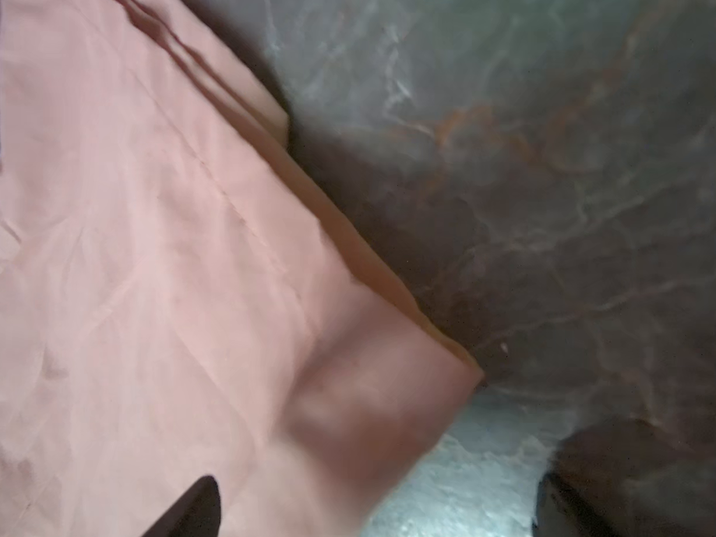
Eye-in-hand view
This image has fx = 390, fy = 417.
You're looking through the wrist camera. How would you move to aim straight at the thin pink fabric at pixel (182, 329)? 2.8 inches left, 0.2 inches up
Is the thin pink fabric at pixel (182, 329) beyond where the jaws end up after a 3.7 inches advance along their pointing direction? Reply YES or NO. NO
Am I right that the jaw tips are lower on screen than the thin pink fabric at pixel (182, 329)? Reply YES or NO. YES
